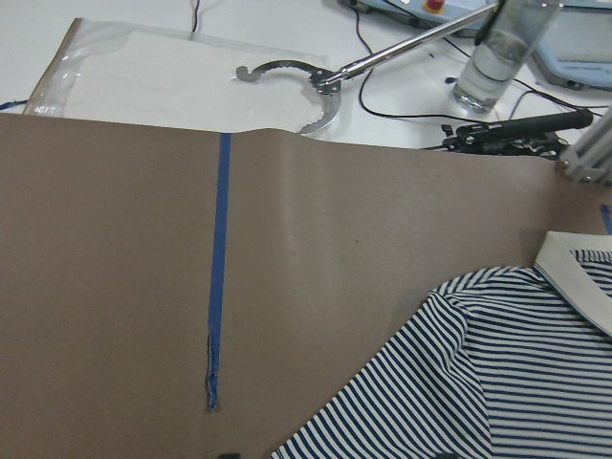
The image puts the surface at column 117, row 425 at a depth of 10.4 inches.
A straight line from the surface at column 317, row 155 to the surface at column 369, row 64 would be 10.6 inches long.
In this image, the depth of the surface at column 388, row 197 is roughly 15.5 inches.
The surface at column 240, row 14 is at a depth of 26.1 inches.
